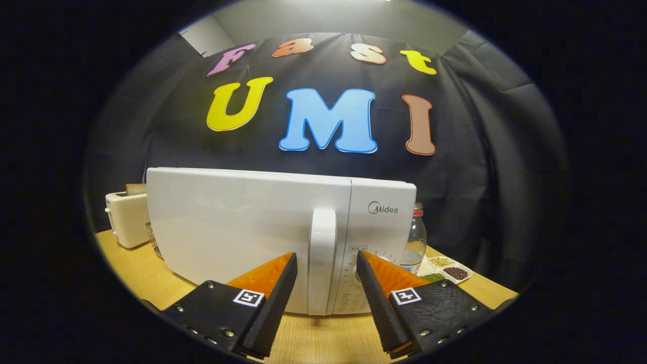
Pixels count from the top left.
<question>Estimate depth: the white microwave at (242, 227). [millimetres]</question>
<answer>About 141 mm</answer>
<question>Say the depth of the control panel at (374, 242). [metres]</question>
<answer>About 0.150 m</answer>
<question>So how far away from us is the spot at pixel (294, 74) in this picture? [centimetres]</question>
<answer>About 50.6 cm</answer>
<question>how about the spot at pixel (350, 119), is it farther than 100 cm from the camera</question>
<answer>Nope</answer>
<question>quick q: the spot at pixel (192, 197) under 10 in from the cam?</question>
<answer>Yep</answer>
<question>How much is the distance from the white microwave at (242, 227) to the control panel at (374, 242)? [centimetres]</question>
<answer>About 12.9 cm</answer>
